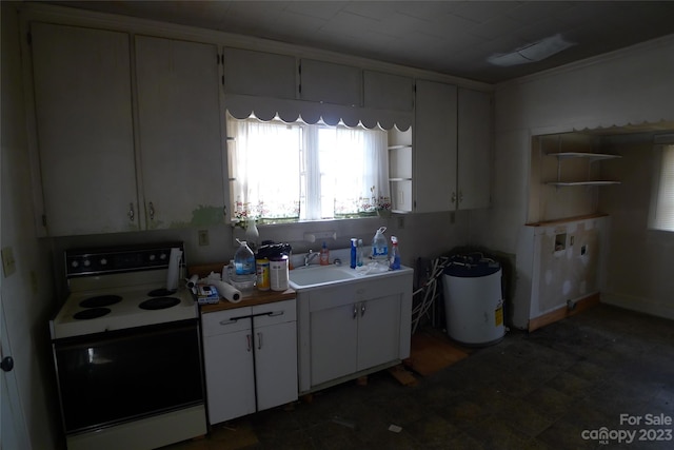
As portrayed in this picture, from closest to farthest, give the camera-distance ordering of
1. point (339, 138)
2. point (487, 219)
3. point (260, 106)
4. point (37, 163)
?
1. point (37, 163)
2. point (260, 106)
3. point (339, 138)
4. point (487, 219)

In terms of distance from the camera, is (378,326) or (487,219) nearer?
(378,326)

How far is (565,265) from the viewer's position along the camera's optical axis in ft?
12.4

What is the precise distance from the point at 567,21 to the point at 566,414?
2441 mm

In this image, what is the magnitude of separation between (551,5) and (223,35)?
1.88 m

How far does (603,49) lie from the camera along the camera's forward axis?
2.63 meters

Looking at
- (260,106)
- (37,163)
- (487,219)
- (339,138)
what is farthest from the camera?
(487,219)

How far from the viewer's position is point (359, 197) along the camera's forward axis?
10.3 feet

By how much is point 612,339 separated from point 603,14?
280cm

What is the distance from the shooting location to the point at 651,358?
9.87 ft

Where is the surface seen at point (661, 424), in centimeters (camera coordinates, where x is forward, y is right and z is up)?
(224, 200, -122)

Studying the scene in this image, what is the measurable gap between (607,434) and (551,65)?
107 inches

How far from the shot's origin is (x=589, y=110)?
9.44 feet

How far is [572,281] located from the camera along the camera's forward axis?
3.89 m

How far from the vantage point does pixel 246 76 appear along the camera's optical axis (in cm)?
233

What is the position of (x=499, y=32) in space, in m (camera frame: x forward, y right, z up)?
(2.30, 1.03, 1.22)

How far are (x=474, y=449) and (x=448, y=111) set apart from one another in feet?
8.43

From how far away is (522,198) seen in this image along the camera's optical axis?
11.2ft

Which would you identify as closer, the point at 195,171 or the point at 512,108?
the point at 195,171

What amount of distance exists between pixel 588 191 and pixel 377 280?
3.11 m

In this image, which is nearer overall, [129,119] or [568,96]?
[129,119]

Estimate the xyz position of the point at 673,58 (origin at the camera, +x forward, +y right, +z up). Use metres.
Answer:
(2.40, 2.22, 1.10)

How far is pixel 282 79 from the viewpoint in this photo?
2.45 meters
